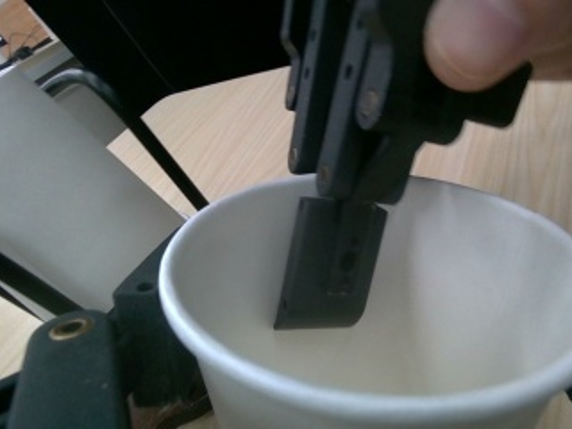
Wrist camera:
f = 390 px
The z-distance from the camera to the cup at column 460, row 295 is 9 centimetres.
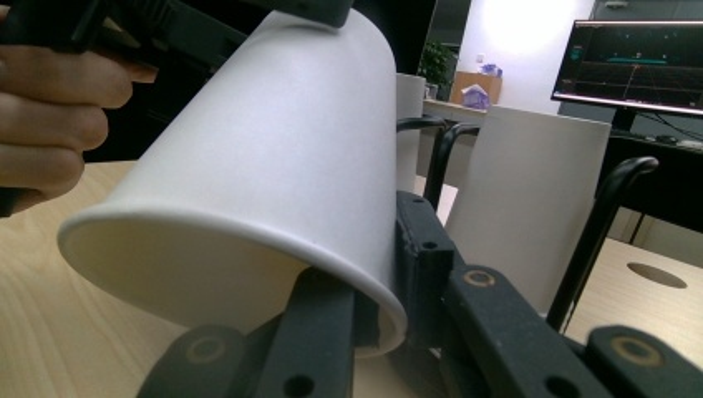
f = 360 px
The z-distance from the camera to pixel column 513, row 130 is 16 centimetres.
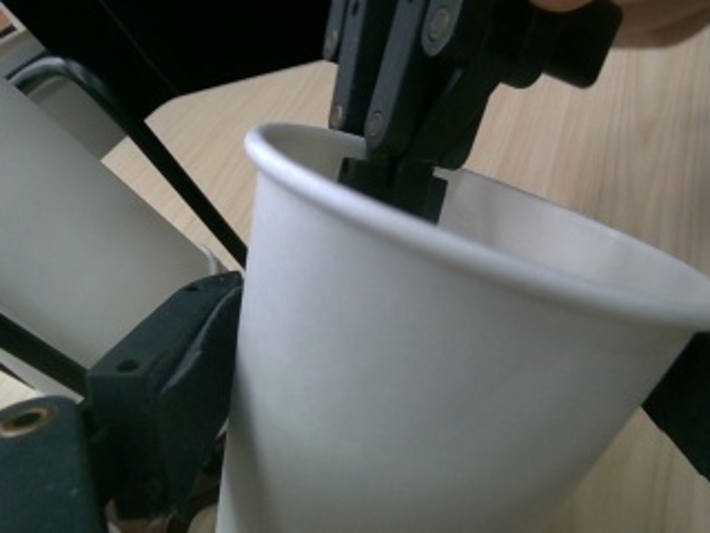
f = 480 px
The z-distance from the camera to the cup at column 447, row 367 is 5 centimetres.
